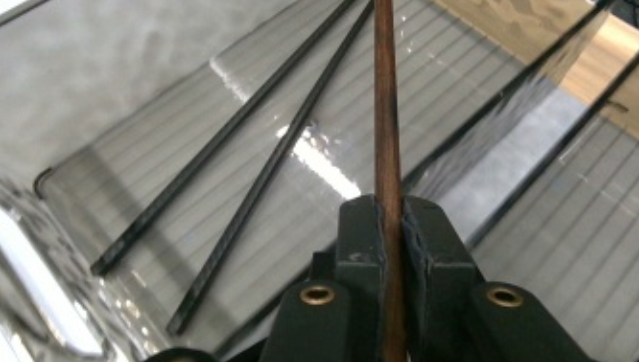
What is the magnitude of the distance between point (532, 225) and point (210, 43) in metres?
0.195

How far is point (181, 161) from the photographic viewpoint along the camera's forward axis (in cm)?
22.1

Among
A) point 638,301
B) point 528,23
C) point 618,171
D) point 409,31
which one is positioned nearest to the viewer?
point 638,301

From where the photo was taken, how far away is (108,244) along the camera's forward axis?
0.673 feet

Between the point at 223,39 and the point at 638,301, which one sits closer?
the point at 638,301

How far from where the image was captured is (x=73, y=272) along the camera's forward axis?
0.181 meters

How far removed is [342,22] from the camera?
0.829 ft

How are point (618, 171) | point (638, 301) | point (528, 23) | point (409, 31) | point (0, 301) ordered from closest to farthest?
point (0, 301), point (638, 301), point (618, 171), point (528, 23), point (409, 31)

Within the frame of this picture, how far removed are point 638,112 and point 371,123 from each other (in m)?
0.139

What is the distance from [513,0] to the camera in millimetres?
227

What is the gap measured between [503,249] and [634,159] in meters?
0.088

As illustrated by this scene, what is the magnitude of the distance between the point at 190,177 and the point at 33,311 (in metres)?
0.098

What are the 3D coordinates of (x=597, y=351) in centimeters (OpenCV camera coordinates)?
(11.9, 7.3, 16.8)

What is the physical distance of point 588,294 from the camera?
17.8 centimetres

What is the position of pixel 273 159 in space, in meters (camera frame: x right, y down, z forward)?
(-0.023, -0.011, 0.216)

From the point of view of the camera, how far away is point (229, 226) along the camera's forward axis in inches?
7.99

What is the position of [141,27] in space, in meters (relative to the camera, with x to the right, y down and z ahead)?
(-0.084, -0.073, 0.206)

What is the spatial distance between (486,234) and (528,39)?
117 mm

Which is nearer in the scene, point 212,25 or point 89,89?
point 89,89

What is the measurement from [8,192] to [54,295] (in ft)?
0.165

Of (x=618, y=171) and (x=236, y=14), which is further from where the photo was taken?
(x=236, y=14)

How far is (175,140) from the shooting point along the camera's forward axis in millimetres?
226

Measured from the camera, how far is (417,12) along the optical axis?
25.3cm
